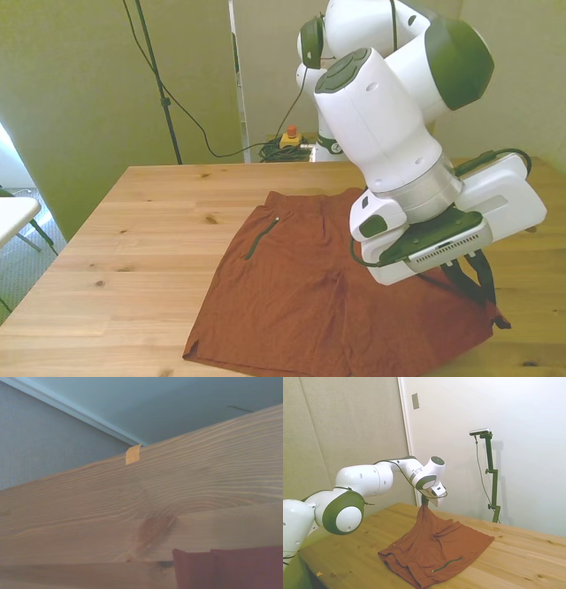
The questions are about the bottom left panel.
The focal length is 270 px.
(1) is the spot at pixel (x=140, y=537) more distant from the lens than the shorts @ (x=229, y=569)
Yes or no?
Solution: Yes
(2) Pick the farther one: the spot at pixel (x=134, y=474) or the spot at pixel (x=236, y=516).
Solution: The spot at pixel (x=134, y=474)
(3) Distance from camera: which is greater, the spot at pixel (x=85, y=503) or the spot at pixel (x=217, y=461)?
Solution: The spot at pixel (x=85, y=503)
